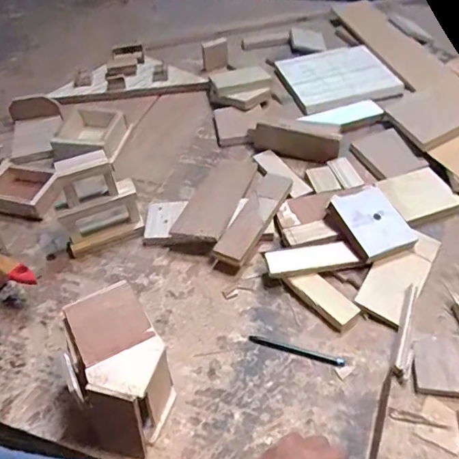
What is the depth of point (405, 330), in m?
0.53
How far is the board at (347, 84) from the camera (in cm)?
93.2
